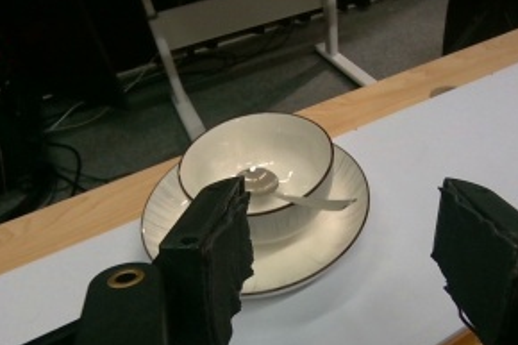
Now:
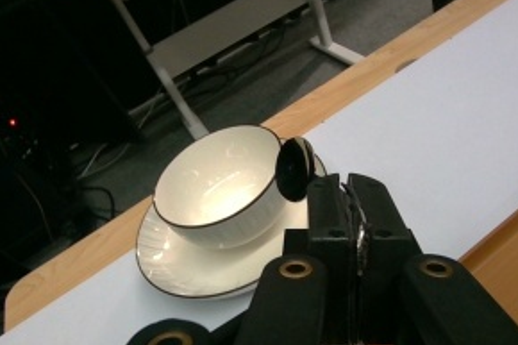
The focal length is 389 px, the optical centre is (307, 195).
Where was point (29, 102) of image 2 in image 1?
[8, 39]
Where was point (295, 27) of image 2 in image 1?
[303, 29]
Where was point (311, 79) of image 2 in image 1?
[311, 84]
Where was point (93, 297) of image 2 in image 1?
[78, 268]
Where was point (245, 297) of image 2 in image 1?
[260, 300]
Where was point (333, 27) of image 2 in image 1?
[340, 38]
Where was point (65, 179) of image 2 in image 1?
[31, 129]
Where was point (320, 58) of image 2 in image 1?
[323, 65]
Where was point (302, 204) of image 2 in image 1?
[334, 211]
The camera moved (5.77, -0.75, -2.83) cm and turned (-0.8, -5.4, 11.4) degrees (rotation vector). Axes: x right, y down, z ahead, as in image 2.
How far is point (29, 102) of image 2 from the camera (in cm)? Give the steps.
In image 1: (8, 39)
Lens distortion: small
Without the rotation = (8, 39) rotated by (0.8, 5.4, -11.4) degrees = (38, 98)
Disparity in x = 38 - 29 = 9 px, too small to triangulate
Depth ≈ 170.8 cm
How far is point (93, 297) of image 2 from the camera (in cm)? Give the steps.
In image 1: (78, 268)
Lens distortion: small
Without the rotation = (78, 268) rotated by (0.8, 5.4, -11.4) degrees = (142, 297)
Disparity in x = 142 - 93 = 49 px
Pixels from centre = 142 - 307 = -165 px
Depth = (focal length · move right - pixels from centre · move ahead) / disparity = (389 · 5.77 - (-165) · (-2.83)) / 49 = (2244.53 - 466.95) / 49 = 1777.58 / 49 = 36.3 cm
